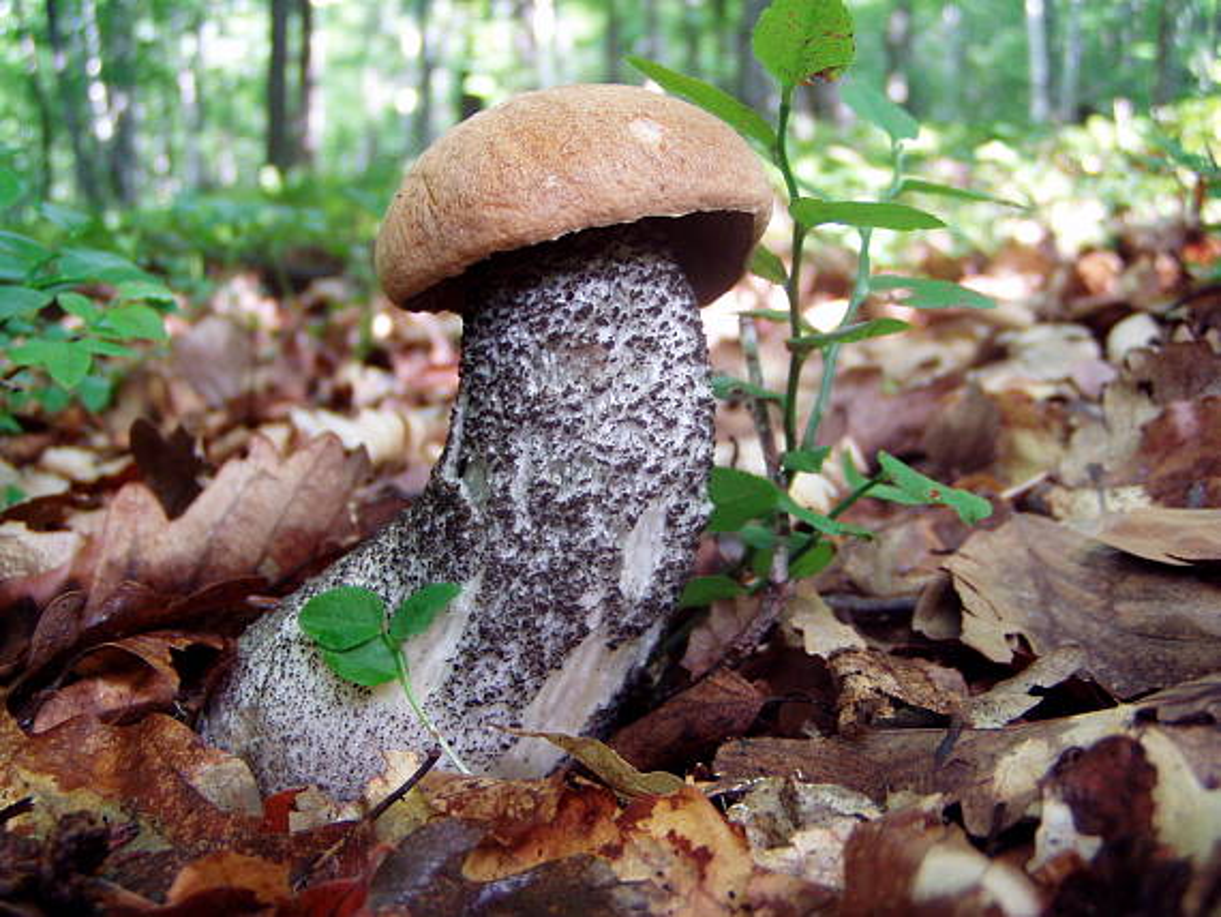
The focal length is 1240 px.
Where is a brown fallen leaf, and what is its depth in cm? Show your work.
Location: (230, 523)
Opposite edges: (88, 579), (367, 468)
Size in the image = sqrt((367 - 88)**2 + (579 - 468)**2) = 300 px
Physical size ~ 7.1 cm
Distance from the camera = focal length * physical size / size in the image = 1240 * 7.1 / 300 = 29.3 cm
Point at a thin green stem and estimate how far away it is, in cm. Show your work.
Location: (793, 275)
Opposite edges: (789, 86), (789, 476)
Size in the image = 476 - 86 = 390 px
Physical size ~ 7.6 cm
Distance from the camera = focal length * physical size / size in the image = 1240 * 7.6 / 390 = 24.2 cm
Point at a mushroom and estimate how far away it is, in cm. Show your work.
Location: (530, 433)
Opposite edges: (356, 793), (665, 99)
Size in the image = sqrt((665 - 356)**2 + (793 - 99)**2) = 760 px
Physical size ~ 14.0 cm
Distance from the camera = focal length * physical size / size in the image = 1240 * 14.0 / 760 = 22.8 cm
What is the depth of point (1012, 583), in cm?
24.8
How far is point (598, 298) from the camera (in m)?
0.225
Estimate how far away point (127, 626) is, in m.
0.252
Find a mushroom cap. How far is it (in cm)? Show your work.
Location: (573, 189)
Opposite edges: (388, 211), (761, 168)
Size in the image = sqrt((761 - 388)**2 + (211 - 168)**2) = 375 px
Physical size ~ 6.4 cm
Distance from the camera = focal length * physical size / size in the image = 1240 * 6.4 / 375 = 21.2 cm
